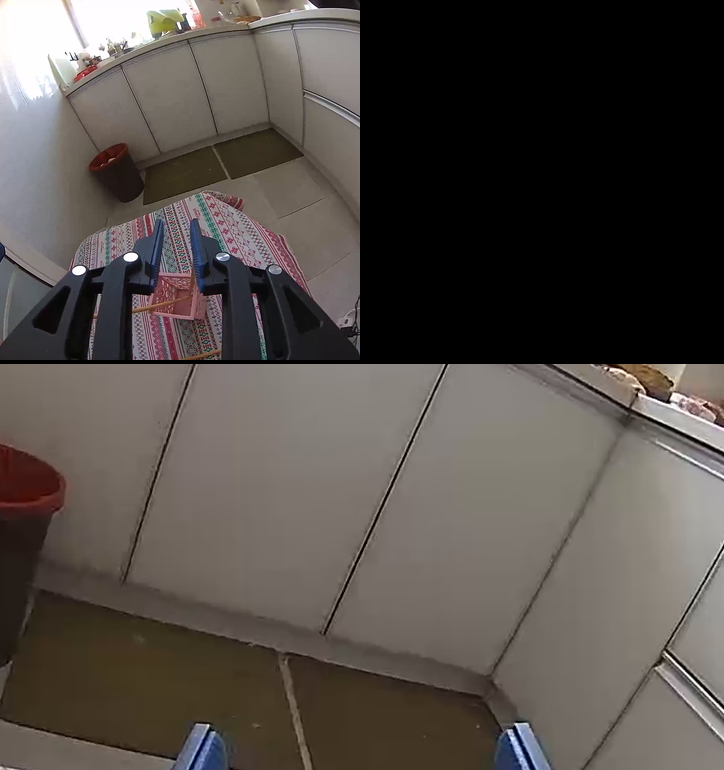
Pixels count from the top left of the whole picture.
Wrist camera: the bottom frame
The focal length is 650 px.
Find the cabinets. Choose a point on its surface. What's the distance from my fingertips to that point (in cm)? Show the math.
Where the fingertips would meet: at (365, 751), depth ≈ 13.1 cm
Cabinets: at (304, 444), depth ≈ 110.7 cm
Ahead = object depth - fingertip depth = 110.7 - 13.1 = 97.6 cm
Right of the fingertips ≈ -10.7 cm
Down from the fingertips ≈ -27.6 cm
Distance = √(ahead² + right² + down²) = √(97.6² + (-10.7)² + (-27.6)²) = 102.0 cm
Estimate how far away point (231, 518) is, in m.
1.14
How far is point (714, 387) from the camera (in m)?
1.48
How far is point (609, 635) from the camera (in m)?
1.14
